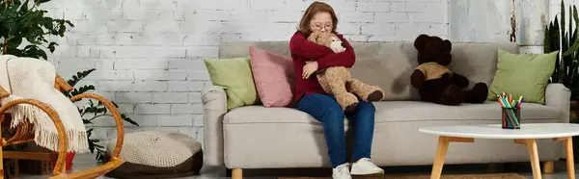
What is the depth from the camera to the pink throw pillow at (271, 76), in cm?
404.7
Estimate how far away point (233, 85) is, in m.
4.05
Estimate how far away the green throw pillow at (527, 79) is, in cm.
423.4
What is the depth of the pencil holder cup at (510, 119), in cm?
309.2
